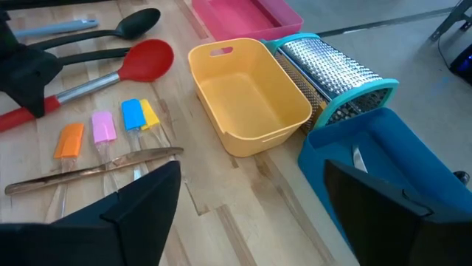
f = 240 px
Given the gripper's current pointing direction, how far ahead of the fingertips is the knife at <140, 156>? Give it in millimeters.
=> 235
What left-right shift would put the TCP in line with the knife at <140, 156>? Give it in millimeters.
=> 156 to the left
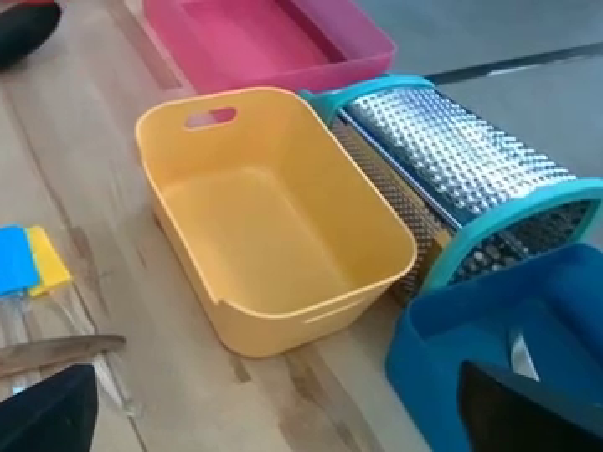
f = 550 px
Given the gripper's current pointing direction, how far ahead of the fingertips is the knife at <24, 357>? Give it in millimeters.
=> 233
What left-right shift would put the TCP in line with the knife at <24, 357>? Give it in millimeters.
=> 155 to the left
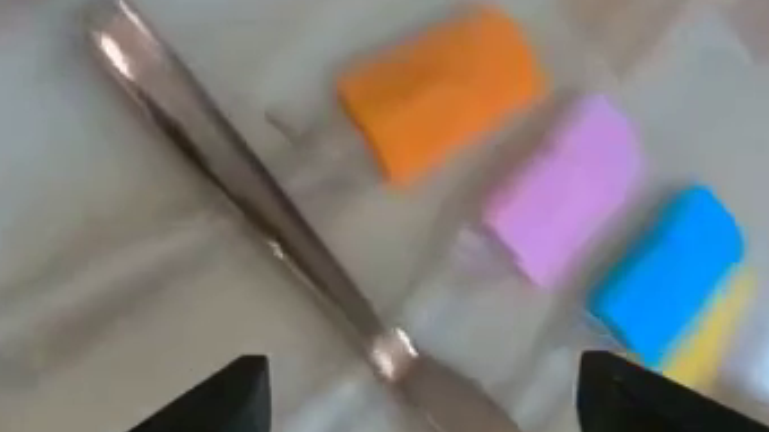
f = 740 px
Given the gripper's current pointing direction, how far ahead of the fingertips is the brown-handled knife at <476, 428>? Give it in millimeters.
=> 93
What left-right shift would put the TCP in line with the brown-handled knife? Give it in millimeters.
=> 21 to the right
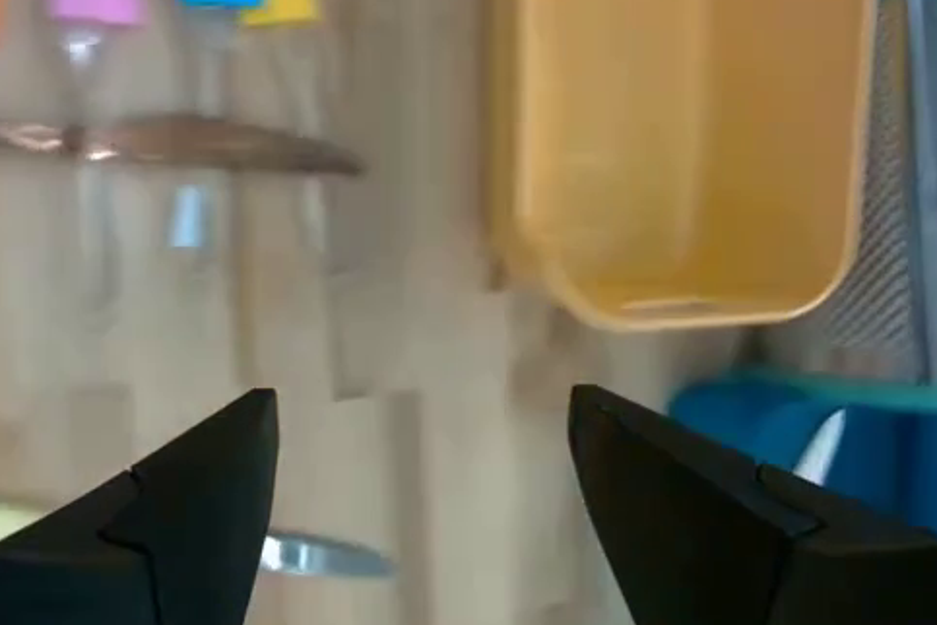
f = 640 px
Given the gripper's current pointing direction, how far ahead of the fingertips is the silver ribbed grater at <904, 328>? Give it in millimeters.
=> 146
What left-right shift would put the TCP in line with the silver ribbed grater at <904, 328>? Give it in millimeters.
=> 208 to the right
